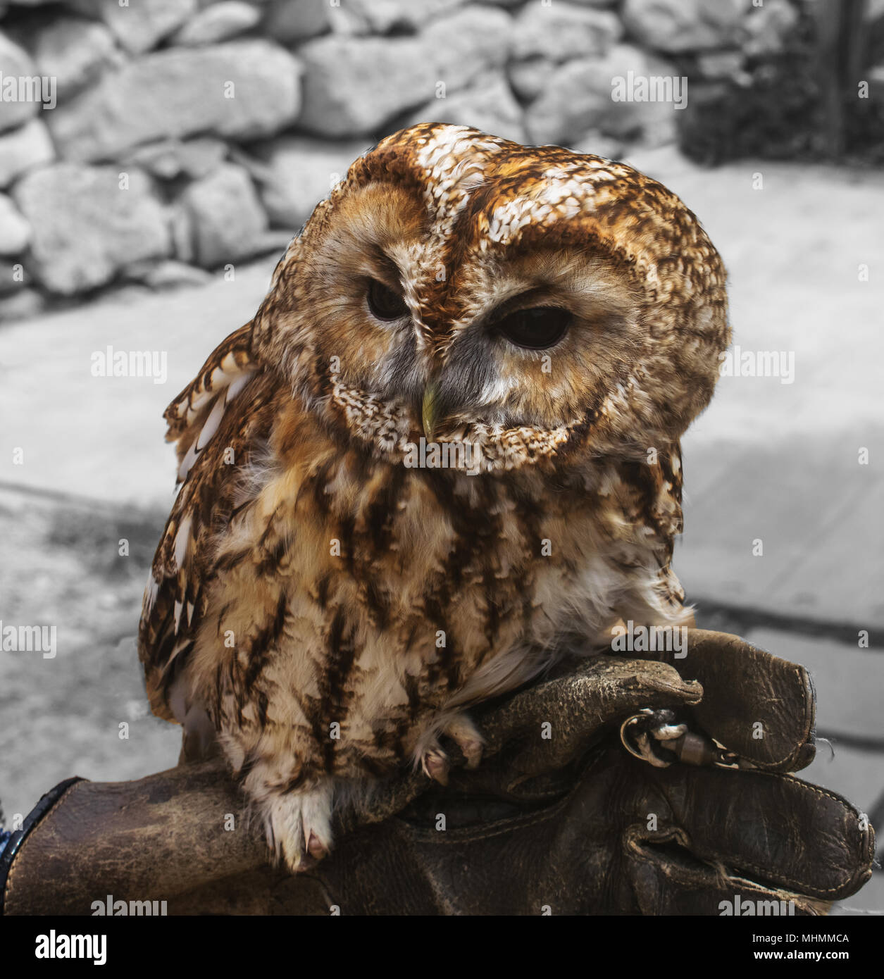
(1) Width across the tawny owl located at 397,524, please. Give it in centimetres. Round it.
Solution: 19 cm or so.
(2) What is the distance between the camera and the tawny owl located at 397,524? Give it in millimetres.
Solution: 622 mm or so.
